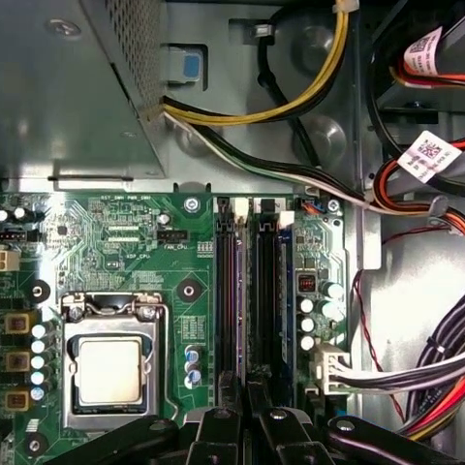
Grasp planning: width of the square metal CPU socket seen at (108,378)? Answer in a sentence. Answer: I'd say 3.1 centimeters.
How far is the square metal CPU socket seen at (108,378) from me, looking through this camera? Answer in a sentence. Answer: The square metal CPU socket seen at (108,378) sits about 18.5 centimeters away.
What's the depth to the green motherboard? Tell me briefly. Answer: Roughly 19.1 centimeters from the viewpoint.
